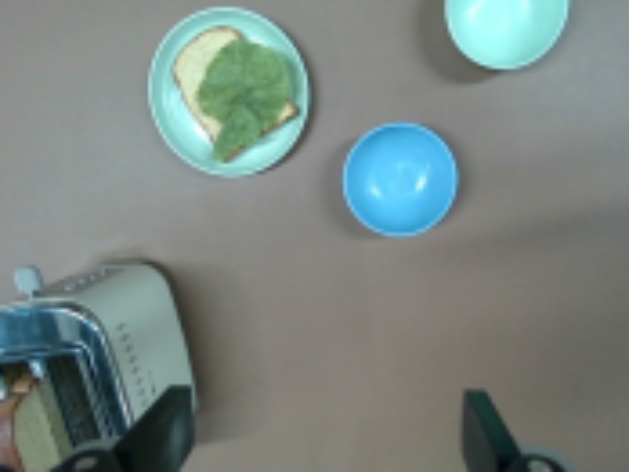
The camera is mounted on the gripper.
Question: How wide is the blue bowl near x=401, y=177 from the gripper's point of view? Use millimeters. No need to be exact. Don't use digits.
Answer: one hundred forty millimetres

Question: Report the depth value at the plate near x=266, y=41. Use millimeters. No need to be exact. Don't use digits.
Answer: five hundred fifty-eight millimetres

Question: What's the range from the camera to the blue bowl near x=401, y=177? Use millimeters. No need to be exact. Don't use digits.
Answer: five hundred eighty-seven millimetres

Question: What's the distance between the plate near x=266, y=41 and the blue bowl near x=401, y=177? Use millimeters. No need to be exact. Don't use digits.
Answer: two hundred thirty-five millimetres

